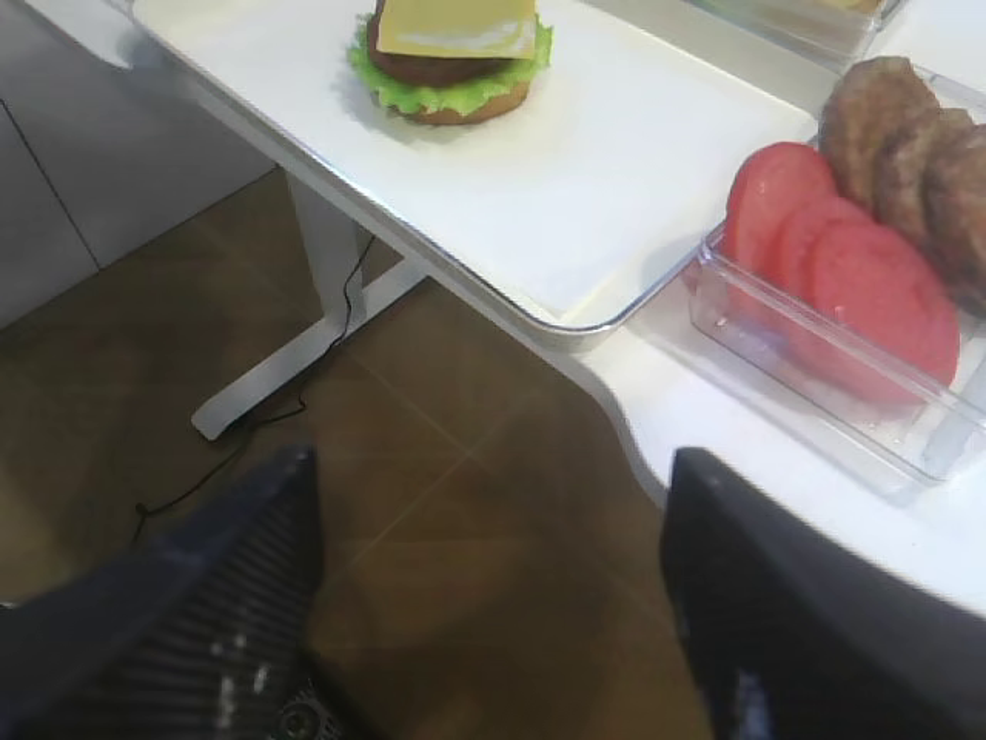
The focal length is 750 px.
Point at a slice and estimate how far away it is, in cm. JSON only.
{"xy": [871, 284], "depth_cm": 32.0}
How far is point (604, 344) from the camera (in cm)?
33.9
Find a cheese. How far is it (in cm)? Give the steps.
Position in the image: (453, 30)
Edges: (381, 29), (535, 29)
Size in pixels = 535 - 381 = 154 px
Real size ≈ 8.1 cm
Distance from the camera = focal length × real size / size in pixels = 750 × 8.1 / 154 = 39.4 cm
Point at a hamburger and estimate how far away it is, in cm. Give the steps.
Position in the image: (439, 91)
Edges: (348, 56), (535, 75)
Size in pixels = √((535 - 348)² + (75 - 56)²) = 188 px
Real size ≈ 10.5 cm
Distance from the camera = focal length × real size / size in pixels = 750 × 10.5 / 188 = 41.9 cm
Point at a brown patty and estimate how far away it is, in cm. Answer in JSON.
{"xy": [882, 91], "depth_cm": 35.7}
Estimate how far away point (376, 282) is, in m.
1.308
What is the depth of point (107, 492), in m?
1.148
